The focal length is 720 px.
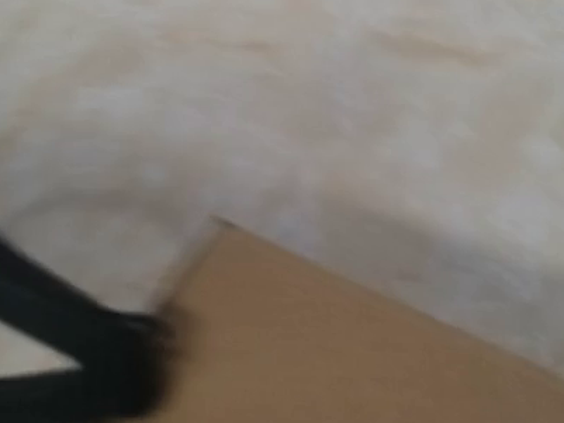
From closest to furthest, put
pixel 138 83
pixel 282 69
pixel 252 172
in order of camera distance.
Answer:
pixel 252 172 < pixel 282 69 < pixel 138 83

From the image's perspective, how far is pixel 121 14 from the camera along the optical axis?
412 mm

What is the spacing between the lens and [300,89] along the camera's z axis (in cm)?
32.7

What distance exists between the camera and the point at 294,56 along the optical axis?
0.34m

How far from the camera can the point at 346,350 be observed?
13.9 centimetres

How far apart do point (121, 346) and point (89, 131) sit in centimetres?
24.2

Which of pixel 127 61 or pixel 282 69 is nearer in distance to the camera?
pixel 282 69

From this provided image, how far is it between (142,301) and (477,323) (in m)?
0.14

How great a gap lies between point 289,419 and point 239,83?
0.23 m

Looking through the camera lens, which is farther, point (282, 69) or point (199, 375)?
point (282, 69)

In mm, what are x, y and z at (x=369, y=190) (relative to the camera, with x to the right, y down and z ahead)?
(35, -8, 284)

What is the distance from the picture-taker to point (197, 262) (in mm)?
166

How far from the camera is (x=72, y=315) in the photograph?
139 mm

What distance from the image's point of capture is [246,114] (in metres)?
0.33

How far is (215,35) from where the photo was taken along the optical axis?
36.9 cm

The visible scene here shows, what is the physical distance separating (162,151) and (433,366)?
23.1 cm

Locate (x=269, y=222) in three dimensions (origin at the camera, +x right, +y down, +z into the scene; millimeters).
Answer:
(-5, 5, 293)

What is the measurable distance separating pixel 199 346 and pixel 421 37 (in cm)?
21.4

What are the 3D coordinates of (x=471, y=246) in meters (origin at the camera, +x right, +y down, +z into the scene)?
(0.069, 0.013, 0.255)

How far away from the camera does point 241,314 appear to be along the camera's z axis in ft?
0.50

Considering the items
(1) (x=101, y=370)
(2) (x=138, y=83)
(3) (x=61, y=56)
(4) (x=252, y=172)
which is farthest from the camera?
(3) (x=61, y=56)

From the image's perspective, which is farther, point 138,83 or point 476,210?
point 138,83

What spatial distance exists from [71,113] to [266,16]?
0.12 meters
